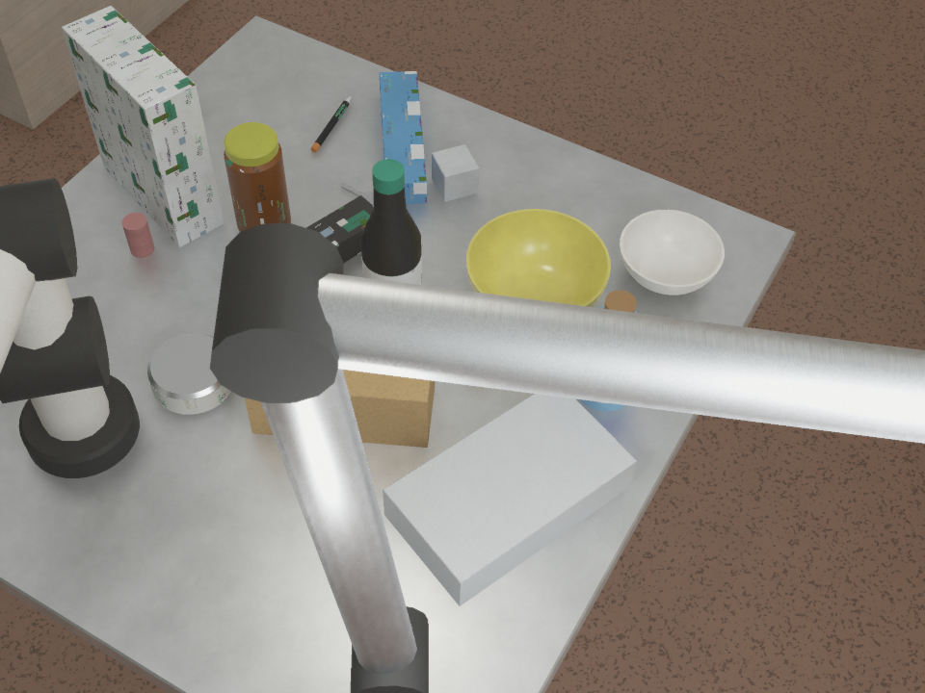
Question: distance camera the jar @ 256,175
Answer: approx. 4.1 ft

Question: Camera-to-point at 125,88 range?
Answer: approx. 3.9 ft

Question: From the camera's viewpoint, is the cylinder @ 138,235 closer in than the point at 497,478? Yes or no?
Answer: no

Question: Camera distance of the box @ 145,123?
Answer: approx. 3.9 ft

